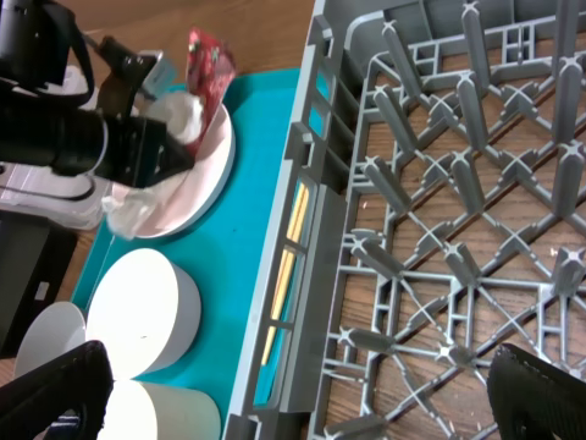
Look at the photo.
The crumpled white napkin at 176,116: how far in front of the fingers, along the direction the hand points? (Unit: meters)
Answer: Roughly 0.351 meters.
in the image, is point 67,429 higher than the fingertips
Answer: No.
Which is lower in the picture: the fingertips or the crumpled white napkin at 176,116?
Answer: In the picture, the fingertips appear lower than the crumpled white napkin at 176,116.
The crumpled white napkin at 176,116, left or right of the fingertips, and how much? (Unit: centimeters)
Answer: 13.1 centimeters left, approximately.
